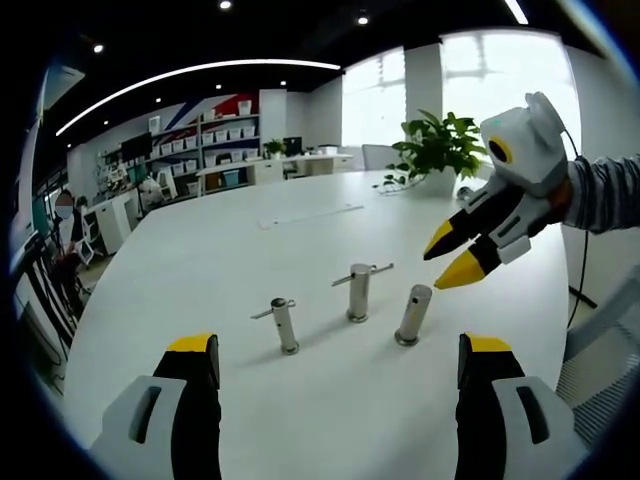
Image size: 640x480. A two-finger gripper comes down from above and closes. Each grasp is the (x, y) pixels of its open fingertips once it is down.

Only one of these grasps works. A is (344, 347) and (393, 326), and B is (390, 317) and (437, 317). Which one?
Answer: B

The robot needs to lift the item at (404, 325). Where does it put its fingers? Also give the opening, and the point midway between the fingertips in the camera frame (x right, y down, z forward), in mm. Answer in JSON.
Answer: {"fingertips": [[394, 324], [431, 306]], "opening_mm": 48, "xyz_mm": [76, 65, 182]}

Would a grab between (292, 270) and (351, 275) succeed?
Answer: No

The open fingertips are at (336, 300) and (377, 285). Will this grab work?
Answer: Yes

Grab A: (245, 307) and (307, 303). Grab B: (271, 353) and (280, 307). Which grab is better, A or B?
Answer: B

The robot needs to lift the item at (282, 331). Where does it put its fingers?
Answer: [[245, 336], [309, 321]]

